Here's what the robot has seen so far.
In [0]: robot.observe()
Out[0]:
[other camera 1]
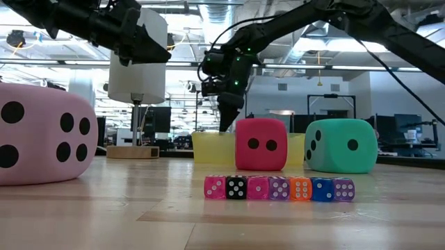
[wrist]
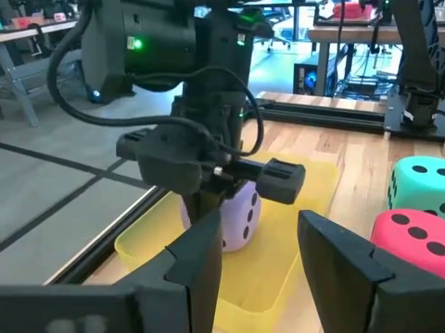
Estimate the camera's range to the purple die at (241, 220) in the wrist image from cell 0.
The camera is 0.350m from the purple die at (241, 220) in the wrist image from cell 0.
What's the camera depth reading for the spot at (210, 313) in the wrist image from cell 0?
0.083m from the camera.
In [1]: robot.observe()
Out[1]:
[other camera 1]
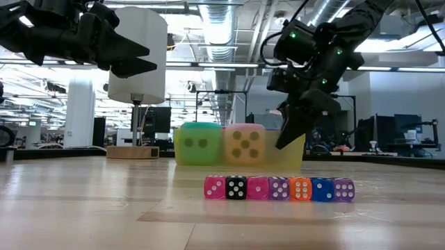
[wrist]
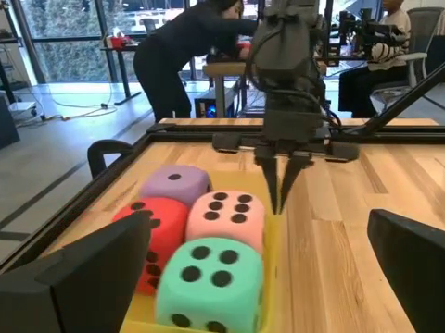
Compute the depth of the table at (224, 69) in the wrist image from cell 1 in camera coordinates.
Roughly 1.893m.
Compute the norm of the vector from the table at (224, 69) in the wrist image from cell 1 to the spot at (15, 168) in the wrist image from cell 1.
I'd say 2.142m.
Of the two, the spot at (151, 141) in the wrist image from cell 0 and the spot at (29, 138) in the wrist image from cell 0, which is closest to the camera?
Pretty sure it's the spot at (151, 141) in the wrist image from cell 0.
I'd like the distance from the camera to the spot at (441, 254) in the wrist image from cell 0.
It's 0.254m away.
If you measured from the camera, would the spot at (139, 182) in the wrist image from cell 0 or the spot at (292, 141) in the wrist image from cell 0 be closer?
Pretty sure it's the spot at (292, 141) in the wrist image from cell 0.
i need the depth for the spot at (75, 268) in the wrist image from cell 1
0.066m from the camera.
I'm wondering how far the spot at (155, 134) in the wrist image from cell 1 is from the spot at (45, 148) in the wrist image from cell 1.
Around 2.899m.
